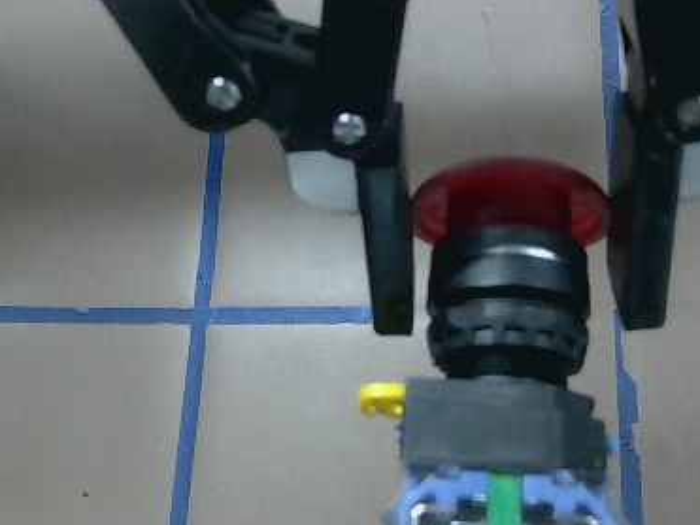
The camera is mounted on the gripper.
What's the spatial distance between the surface at <378, 123> and the surface at <234, 510>? I need it in millimetres. Roughly is fine.
approx. 388 mm
What's the length of the vector from the surface at <182, 231> to the surface at <661, 304>? I need it in millimetres. Roughly is fine.
approx. 415 mm
Determine whether the red cap is positioned at a distance of less than 220 mm from the camera. Answer yes or no.
yes
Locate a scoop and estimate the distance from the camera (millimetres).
scoop not found
